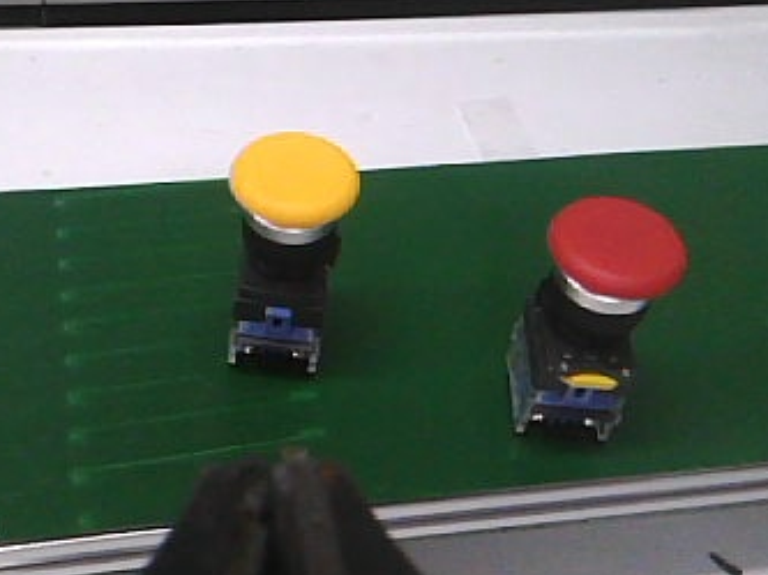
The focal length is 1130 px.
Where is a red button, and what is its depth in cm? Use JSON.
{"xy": [614, 243], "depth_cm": 31.7}
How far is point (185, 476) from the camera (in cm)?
34.0
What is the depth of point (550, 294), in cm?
33.4
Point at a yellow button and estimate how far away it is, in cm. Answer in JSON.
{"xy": [296, 178], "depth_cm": 32.5}
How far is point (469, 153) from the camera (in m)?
0.56
